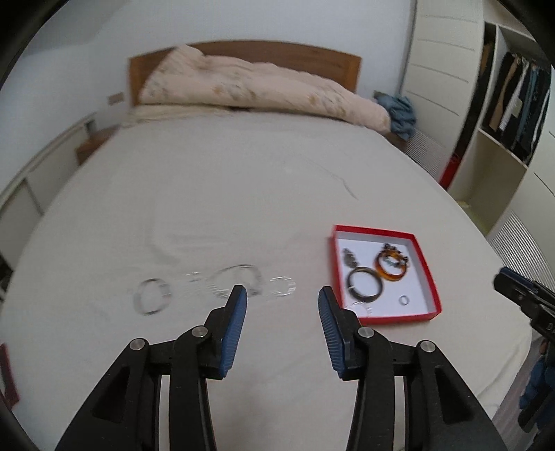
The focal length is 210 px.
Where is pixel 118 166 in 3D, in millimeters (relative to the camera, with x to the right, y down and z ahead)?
(-626, -268, 612)

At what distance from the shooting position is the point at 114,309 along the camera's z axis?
10.74 inches

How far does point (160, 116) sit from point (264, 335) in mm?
1311

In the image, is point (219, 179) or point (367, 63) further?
point (367, 63)

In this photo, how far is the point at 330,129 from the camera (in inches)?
40.09

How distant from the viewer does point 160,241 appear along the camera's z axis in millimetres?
391

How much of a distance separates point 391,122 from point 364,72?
0.507 meters

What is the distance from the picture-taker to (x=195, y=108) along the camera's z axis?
40.03 inches

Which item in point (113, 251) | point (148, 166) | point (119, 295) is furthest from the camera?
point (148, 166)

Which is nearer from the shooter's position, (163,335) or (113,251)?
(163,335)

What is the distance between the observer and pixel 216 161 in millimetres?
644

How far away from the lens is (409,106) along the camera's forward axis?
126.3cm

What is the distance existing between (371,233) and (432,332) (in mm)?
247

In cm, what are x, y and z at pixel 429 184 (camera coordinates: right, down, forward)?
(64.1, -22.3, 74.6)

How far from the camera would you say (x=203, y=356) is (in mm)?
66

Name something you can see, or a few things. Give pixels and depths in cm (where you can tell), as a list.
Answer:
- amber bangle [391,266]
- small ring [404,300]
- dark bangle [365,283]
- red box [425,269]: 36.6 cm
- bed sheet [225,194]: 52.0 cm
- watch [350,258]: 40.7 cm

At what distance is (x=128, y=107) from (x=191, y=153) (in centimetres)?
131.3

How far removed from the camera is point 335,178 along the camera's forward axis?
0.636 m
